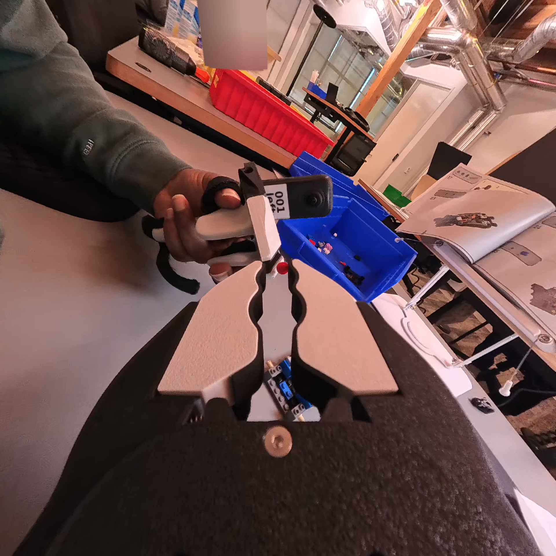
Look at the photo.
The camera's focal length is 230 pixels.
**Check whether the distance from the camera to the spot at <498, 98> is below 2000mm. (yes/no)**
no

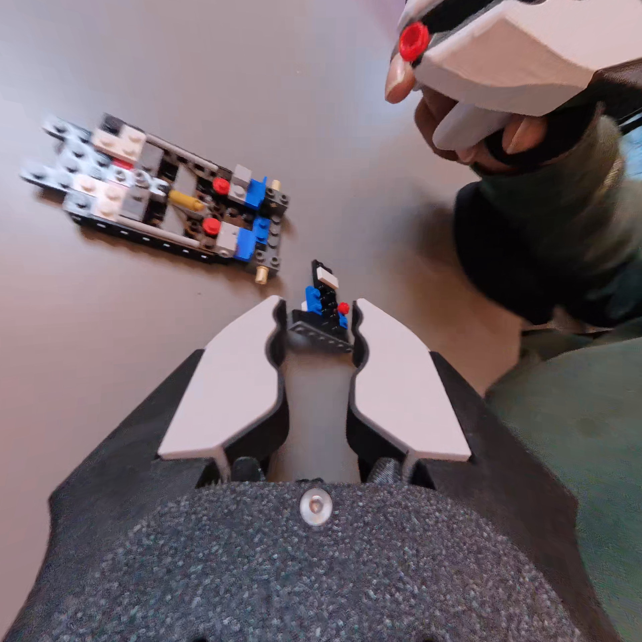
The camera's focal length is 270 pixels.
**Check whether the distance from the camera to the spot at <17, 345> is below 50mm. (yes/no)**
no

